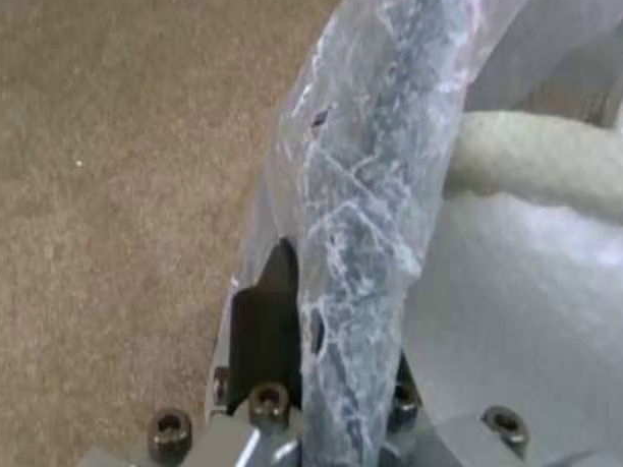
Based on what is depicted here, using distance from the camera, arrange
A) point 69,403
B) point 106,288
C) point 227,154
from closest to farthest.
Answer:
point 69,403 < point 106,288 < point 227,154

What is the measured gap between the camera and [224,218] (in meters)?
0.44

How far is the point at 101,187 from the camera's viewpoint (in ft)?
1.44

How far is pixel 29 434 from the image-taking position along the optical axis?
0.34 m

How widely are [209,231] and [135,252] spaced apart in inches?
2.54

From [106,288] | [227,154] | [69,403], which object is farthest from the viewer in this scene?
[227,154]

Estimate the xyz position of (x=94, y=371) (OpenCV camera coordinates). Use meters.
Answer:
(-0.169, 0.080, 0.366)

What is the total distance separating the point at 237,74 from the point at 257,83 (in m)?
0.02

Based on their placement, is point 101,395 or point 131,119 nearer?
point 101,395

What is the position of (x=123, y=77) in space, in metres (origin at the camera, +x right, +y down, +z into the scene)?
(-0.191, -0.119, 0.496)

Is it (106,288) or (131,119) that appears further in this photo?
(131,119)

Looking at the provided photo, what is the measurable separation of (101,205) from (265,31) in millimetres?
228

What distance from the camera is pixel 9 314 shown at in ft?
1.24

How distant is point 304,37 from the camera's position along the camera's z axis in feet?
1.78

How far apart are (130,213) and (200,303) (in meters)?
0.09

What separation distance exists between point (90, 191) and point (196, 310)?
0.14m

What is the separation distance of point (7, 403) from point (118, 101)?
0.790 feet

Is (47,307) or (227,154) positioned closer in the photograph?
(47,307)

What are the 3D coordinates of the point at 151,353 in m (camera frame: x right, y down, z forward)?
(-0.126, 0.071, 0.377)

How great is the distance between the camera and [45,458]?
334 millimetres

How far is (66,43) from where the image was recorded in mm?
509

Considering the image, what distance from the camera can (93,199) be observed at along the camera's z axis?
0.43 meters

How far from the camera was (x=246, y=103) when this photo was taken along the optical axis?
1.630 ft
